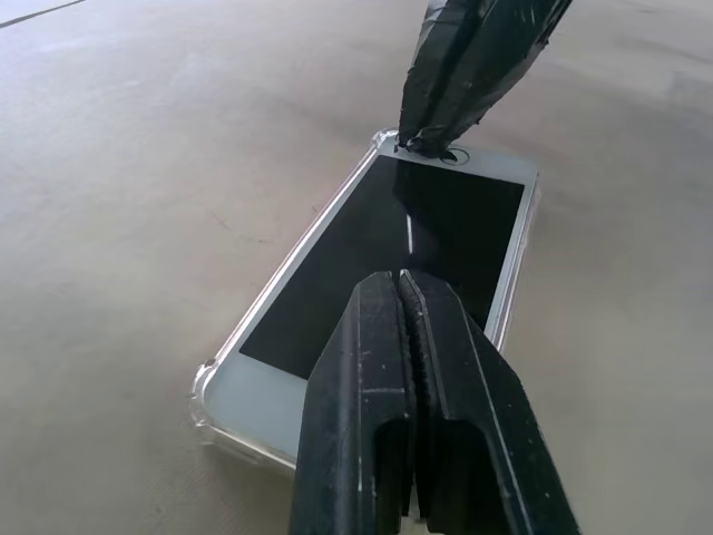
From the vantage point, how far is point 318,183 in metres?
0.153

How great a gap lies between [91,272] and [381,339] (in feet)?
0.315

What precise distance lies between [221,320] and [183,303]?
0.012m

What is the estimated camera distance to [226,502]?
0.288 feet

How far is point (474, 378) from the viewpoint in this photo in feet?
0.200

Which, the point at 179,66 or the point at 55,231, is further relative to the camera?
the point at 179,66

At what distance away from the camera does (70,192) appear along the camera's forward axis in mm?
142

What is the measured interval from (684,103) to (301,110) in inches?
7.55

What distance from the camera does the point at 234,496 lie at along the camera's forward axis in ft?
0.290

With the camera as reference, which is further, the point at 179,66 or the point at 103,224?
the point at 179,66

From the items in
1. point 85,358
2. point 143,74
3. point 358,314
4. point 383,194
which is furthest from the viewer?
point 143,74

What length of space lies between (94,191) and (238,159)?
1.92 inches

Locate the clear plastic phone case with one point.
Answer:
[206,383]

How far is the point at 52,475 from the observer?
8.9cm

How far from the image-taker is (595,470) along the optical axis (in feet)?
0.324

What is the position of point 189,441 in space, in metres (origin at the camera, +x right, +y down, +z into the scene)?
(-0.036, 0.037, 0.095)

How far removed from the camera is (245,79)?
195mm

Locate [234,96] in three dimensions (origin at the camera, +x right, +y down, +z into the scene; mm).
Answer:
(-52, -74, 186)

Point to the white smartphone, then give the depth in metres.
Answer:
(368, 256), 0.124 metres
